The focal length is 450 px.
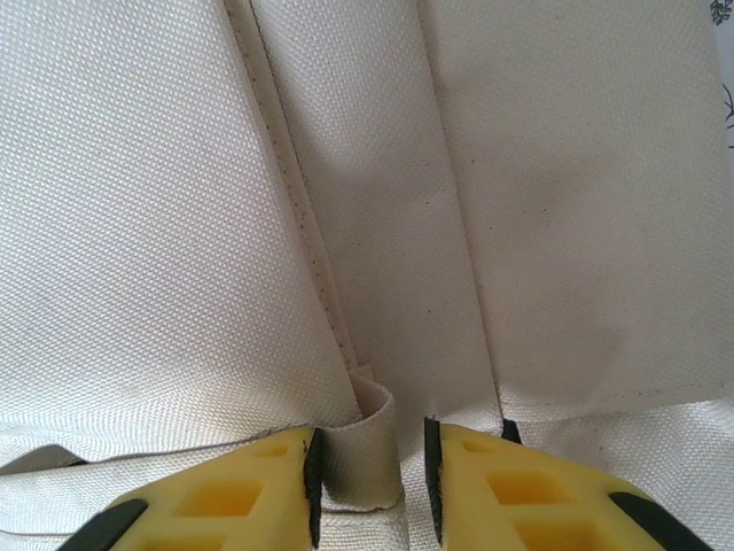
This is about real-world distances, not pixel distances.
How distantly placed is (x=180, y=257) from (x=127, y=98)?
1.36 inches

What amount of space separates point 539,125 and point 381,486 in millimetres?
90

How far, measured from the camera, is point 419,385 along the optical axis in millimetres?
113

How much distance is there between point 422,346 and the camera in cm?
11.3

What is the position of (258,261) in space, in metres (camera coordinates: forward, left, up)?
(0.093, 0.023, 0.003)

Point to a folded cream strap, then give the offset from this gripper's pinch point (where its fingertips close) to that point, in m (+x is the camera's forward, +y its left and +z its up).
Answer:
[365, 459], offset (0.002, 0.002, -0.004)

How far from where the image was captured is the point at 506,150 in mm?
106

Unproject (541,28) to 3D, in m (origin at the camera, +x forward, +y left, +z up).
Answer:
(0.097, -0.038, 0.054)

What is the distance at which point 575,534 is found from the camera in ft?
0.195

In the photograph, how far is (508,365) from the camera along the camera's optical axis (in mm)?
114

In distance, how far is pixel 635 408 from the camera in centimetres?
11.1

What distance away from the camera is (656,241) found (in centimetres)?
10.6

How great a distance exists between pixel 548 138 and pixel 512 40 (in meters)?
0.023

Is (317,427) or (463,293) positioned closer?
(317,427)

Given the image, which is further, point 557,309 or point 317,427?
point 557,309

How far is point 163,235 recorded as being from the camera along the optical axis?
9.4 centimetres

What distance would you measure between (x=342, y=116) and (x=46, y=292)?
0.249 feet
